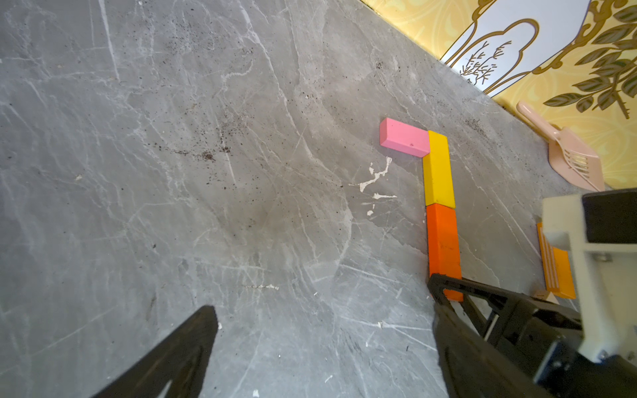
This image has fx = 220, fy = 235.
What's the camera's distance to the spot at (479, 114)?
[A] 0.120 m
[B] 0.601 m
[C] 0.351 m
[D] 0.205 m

[C]

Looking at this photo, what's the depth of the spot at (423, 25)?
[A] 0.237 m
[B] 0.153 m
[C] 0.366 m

[C]

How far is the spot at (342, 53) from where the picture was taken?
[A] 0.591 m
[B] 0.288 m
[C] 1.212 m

[B]

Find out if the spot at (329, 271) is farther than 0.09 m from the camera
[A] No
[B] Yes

[B]

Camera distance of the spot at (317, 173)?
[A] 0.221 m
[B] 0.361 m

[A]

